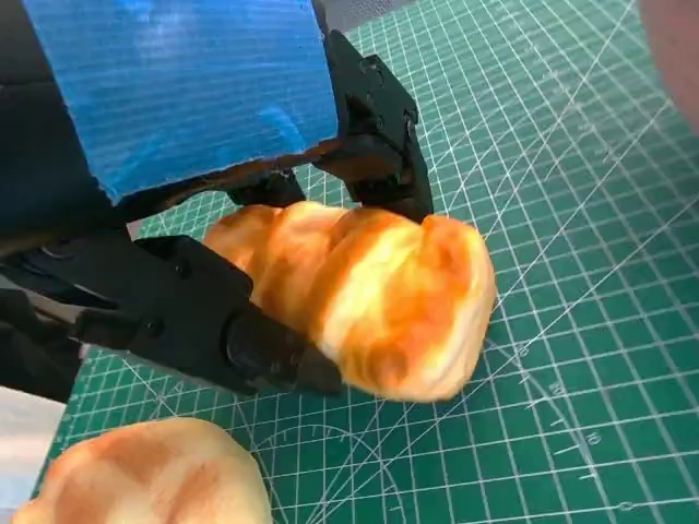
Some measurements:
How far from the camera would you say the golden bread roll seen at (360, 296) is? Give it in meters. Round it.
0.12 meters
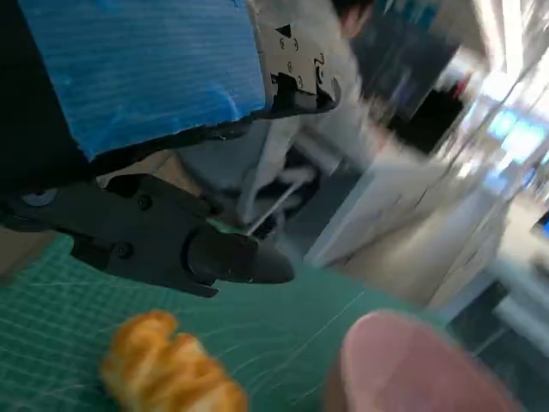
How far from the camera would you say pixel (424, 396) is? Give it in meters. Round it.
0.34 meters
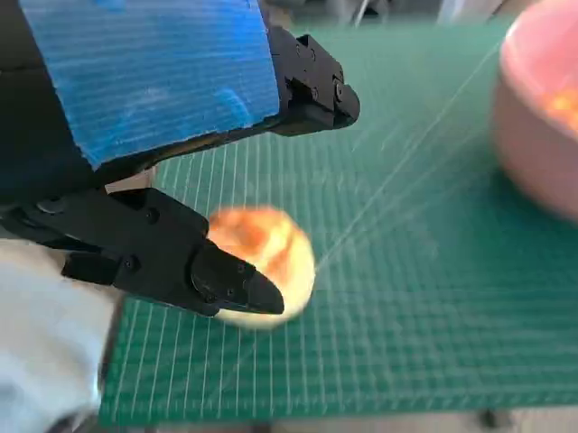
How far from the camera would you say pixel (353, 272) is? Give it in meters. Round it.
0.25 meters
